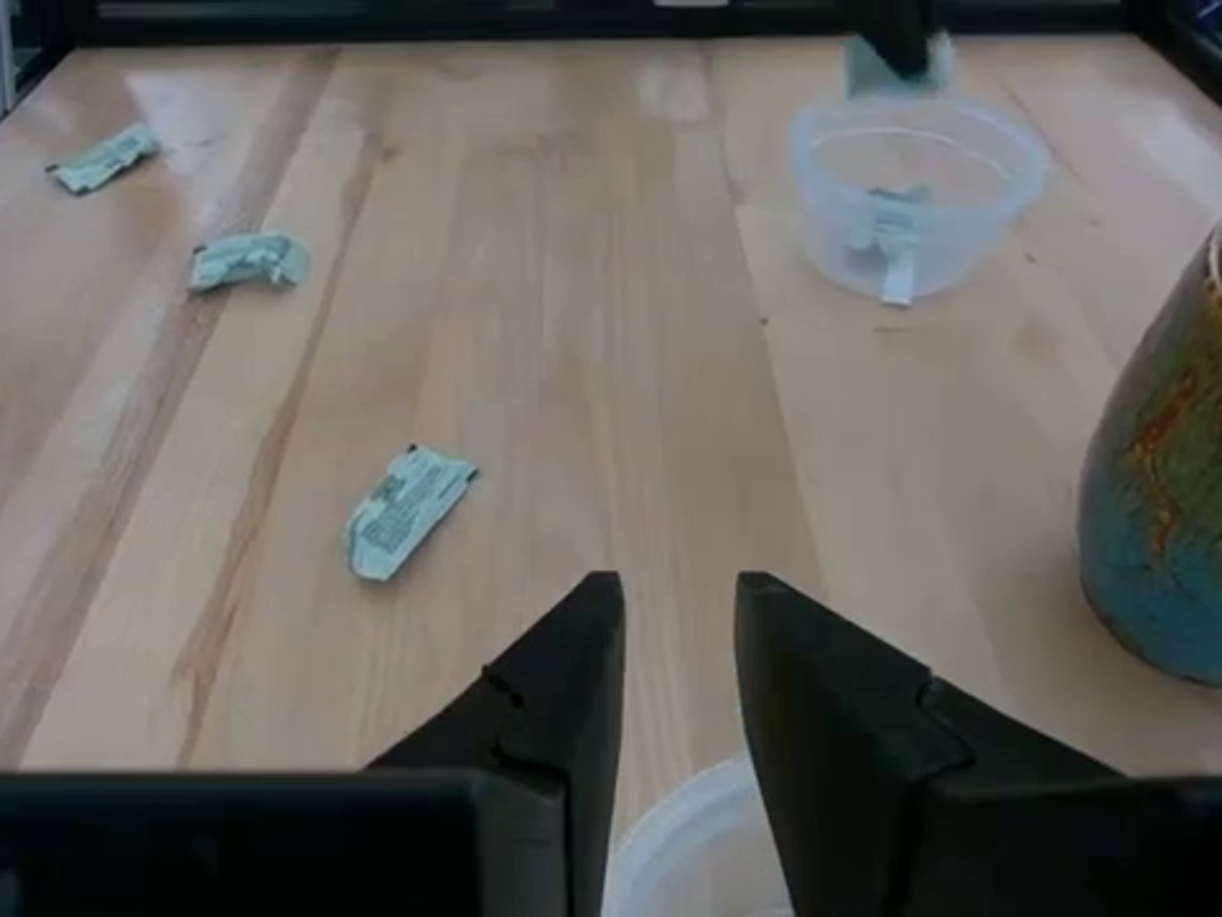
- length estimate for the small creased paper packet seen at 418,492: 52 millimetres
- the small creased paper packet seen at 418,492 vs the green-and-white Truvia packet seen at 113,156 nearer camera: the small creased paper packet
